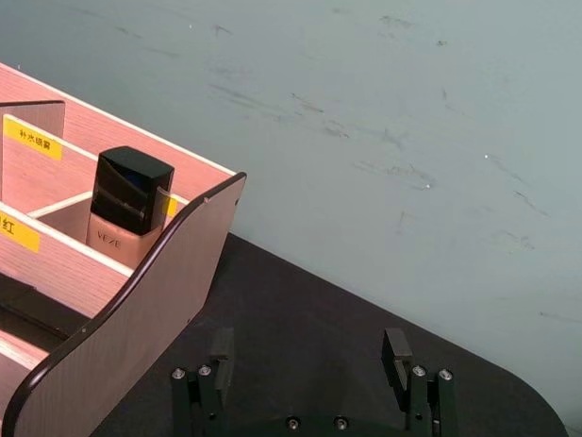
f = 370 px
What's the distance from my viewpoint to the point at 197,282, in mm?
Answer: I'd estimate 292 millimeters.
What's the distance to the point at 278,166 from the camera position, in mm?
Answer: It's about 461 millimeters away.
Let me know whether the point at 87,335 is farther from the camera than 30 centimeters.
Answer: Nope
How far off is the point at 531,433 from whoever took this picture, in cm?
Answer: Roughly 38.9 centimeters from the viewpoint.
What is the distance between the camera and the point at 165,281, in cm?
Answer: The camera is 22.4 centimeters from the point at 165,281.
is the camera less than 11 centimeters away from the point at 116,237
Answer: Nope
